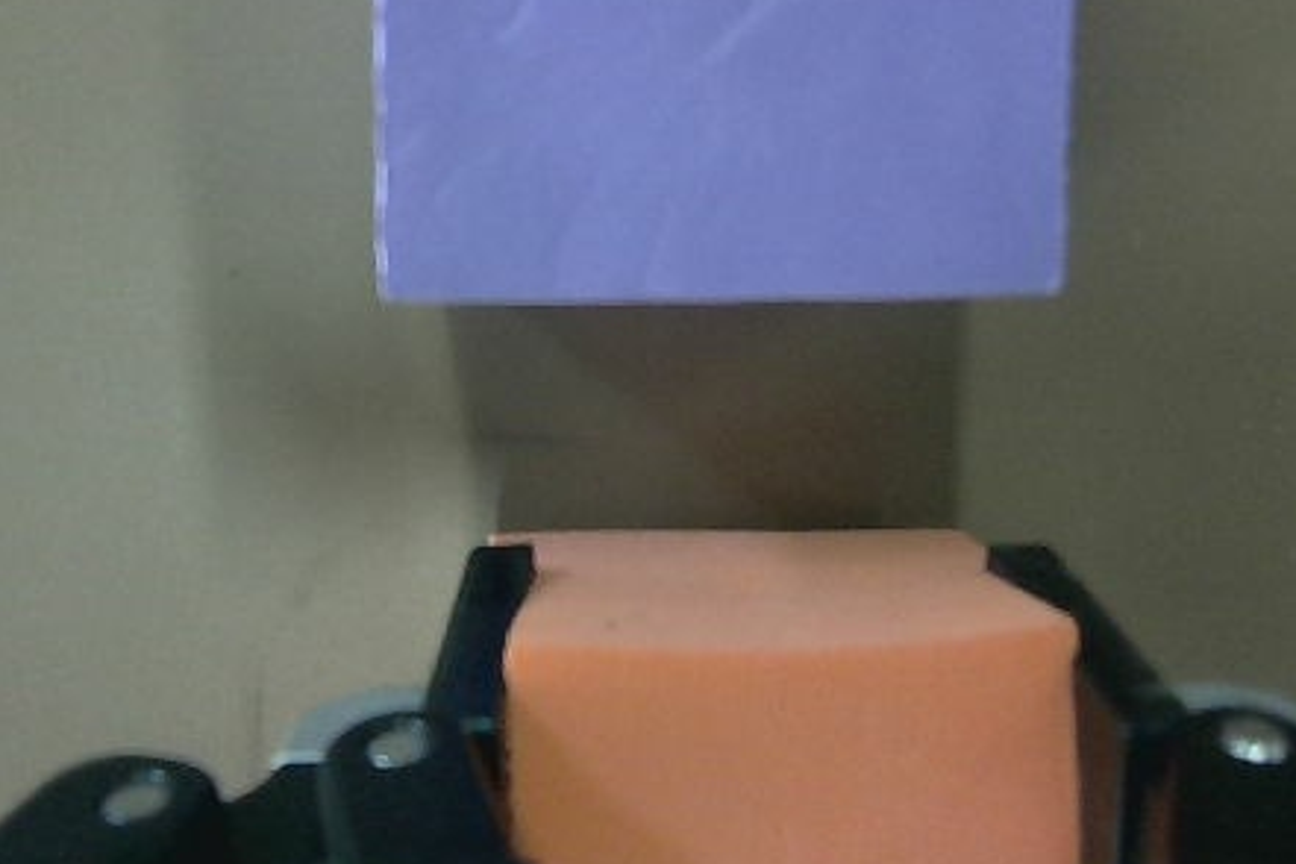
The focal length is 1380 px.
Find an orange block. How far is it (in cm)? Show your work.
Location: (794, 756)
Edges: (509, 761), (1074, 761)
Apparent size = 1074 - 509 = 565 px
True size ~ 5.3 cm
Distance = focal length * true size / apparent size = 1380 * 5.3 / 565 = 12.9 cm
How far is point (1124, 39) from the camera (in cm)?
18.4
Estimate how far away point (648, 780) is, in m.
0.122
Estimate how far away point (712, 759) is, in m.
0.122
